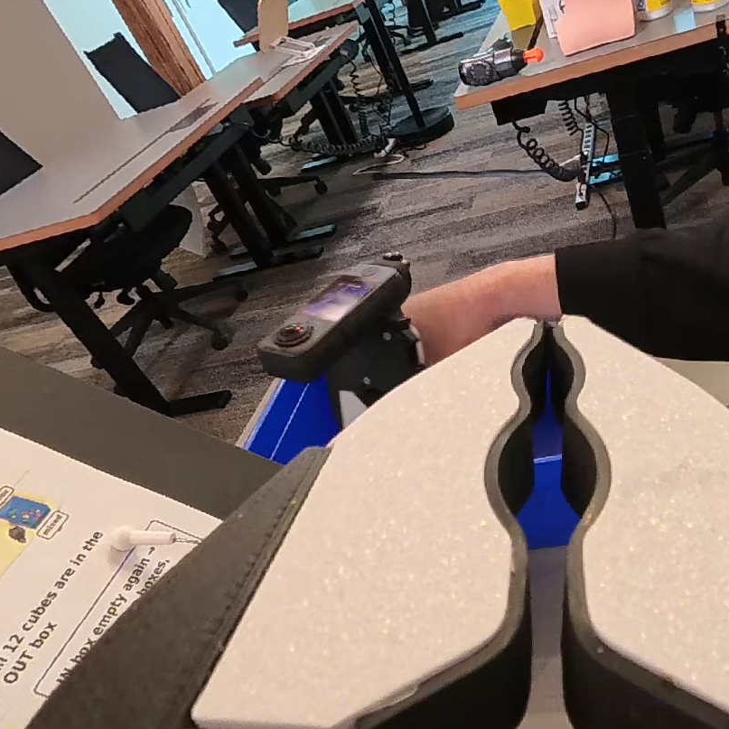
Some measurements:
range the blue box located at (285,424) to the spot at (431,228)	8.7 ft
larger camera distance the spot at (431,228) or the blue box located at (285,424)	the spot at (431,228)
camera proximity the spot at (321,57) vs the spot at (4,530)	the spot at (4,530)
camera depth of the spot at (376,152)	13.8 ft
measured depth of the spot at (12,527)	1.1 ft
